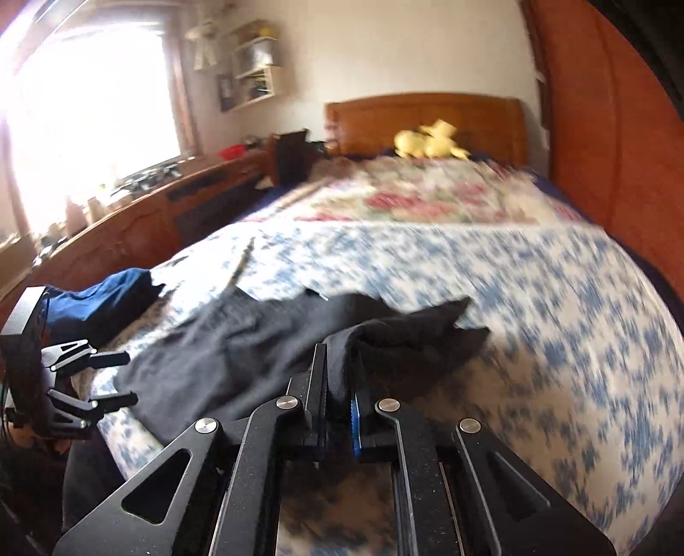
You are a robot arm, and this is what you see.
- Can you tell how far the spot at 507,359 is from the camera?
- About 30.6cm
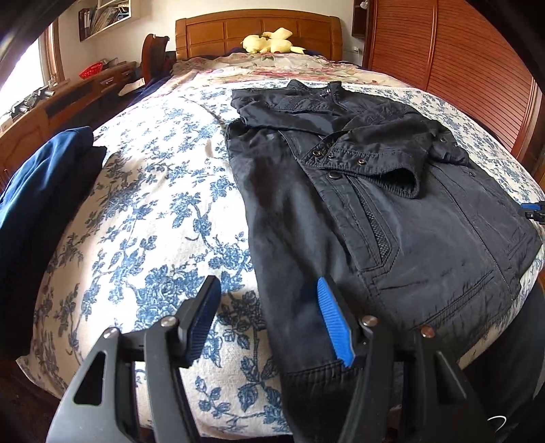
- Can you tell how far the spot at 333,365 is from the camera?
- About 8.6cm
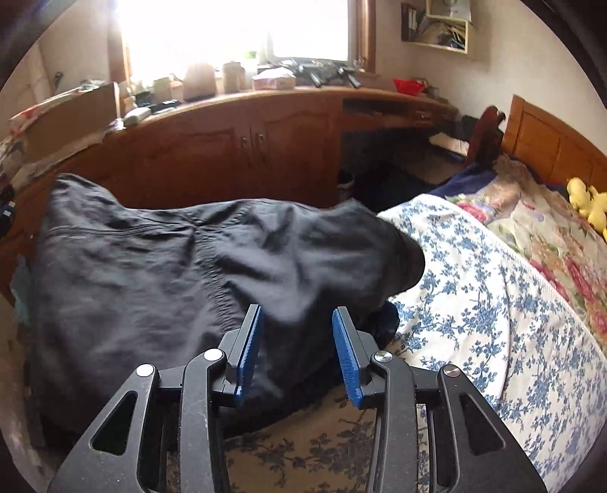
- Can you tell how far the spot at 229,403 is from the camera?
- About 6.2cm
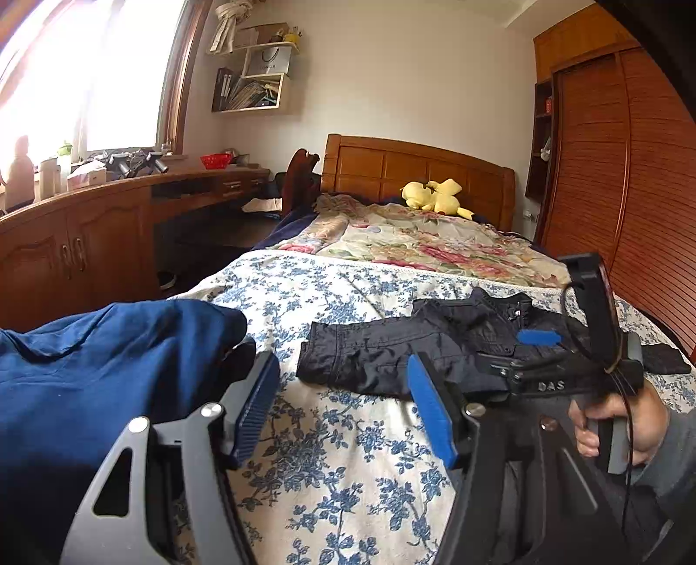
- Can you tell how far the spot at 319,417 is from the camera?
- About 27.4cm
